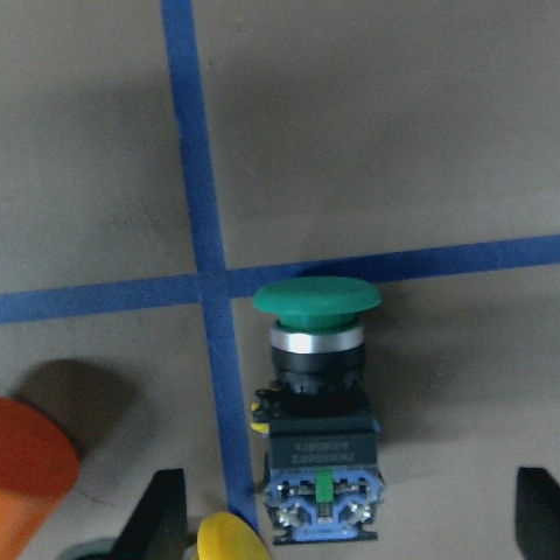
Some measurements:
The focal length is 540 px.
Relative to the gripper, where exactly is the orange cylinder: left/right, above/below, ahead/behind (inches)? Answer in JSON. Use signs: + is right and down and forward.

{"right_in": -3.9, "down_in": -0.3, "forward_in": -0.3}

